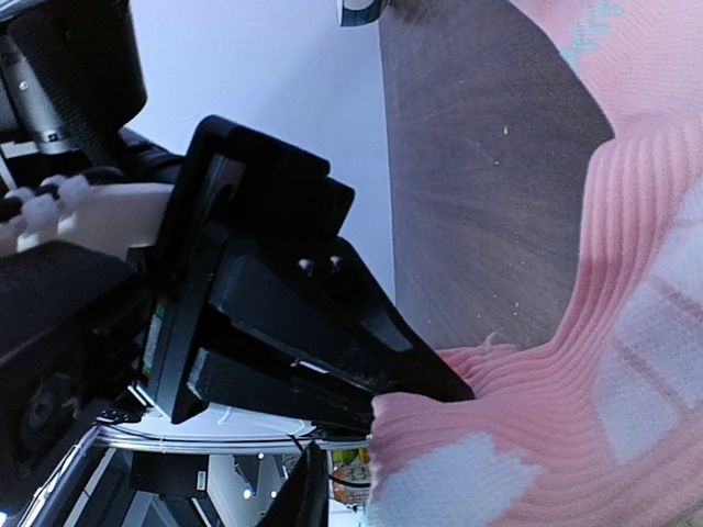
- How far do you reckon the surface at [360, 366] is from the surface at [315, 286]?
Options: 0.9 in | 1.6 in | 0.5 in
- 0.9 in
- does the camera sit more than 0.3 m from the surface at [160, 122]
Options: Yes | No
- Yes
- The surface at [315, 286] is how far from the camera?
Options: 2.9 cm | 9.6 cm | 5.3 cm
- 9.6 cm
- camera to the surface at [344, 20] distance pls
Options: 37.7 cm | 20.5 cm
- 37.7 cm
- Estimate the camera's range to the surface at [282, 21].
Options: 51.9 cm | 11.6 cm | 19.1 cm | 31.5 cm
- 51.9 cm
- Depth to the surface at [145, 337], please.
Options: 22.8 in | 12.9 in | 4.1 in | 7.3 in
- 4.1 in
